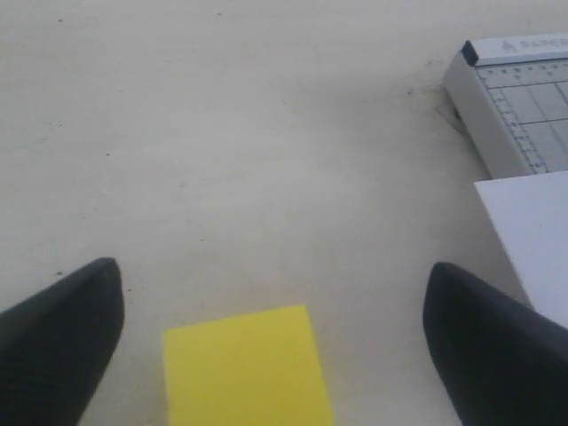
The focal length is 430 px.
**Question:** If this picture were projected onto a translucent screen, which side would the small grey cutter board at [506, 83] be on for someone watching from behind it: left or right?
1) right
2) left
**Answer:** 2

**Question:** If you read the photo like a line of English text, does the small grey cutter board at [506, 83] come after or before the middle?
1) before
2) after
**Answer:** 2

